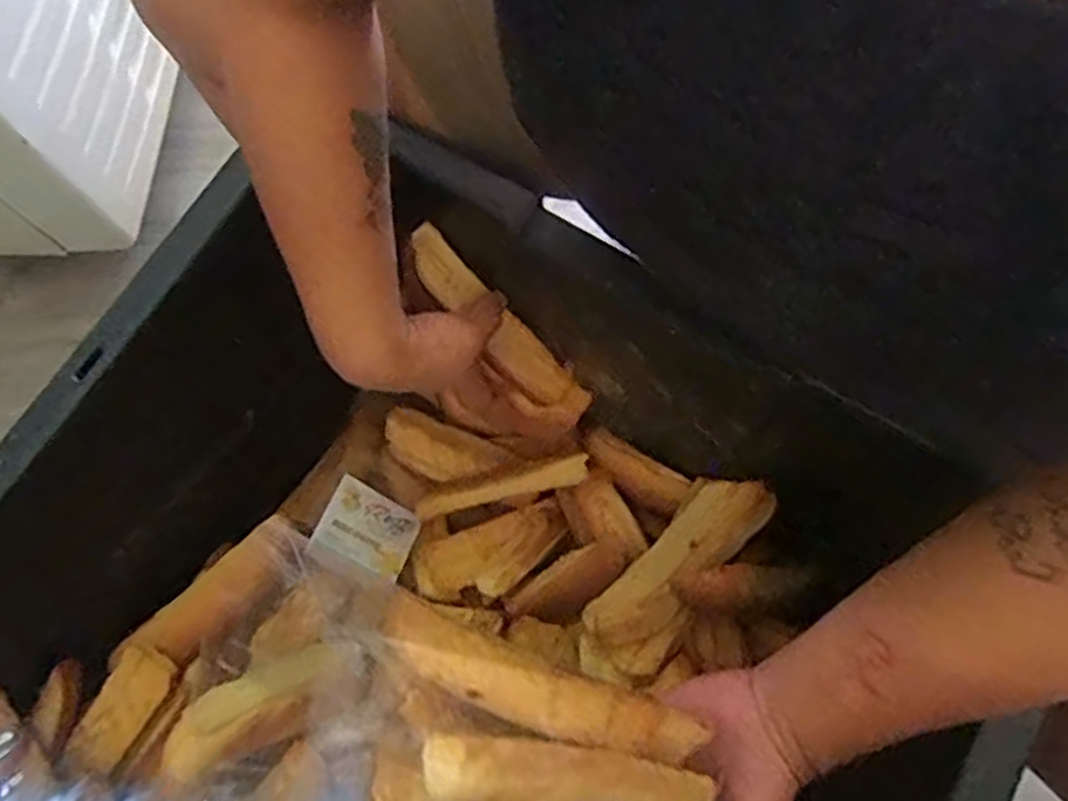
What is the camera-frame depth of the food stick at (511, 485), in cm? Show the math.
Edges: (415, 513), (587, 466)
Real size across the line of sight: about 13.3 cm
Size in pixels = sqrt((587 - 415)^2 + (513 - 466)^2) = 178 px
Focal length: about 820 px
Distance from the camera = focal length * real size / size in pixels = 820 * 13.3 / 178 = 61.3 cm
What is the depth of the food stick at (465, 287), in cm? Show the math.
Edges: (410, 235), (580, 414)
Real size across the line of sight: about 15.4 cm
Size in pixels = sqrt((580 - 410)^2 + (414 - 235)^2) = 247 px
Distance from the camera = focal length * real size / size in pixels = 820 * 15.4 / 247 = 51.1 cm
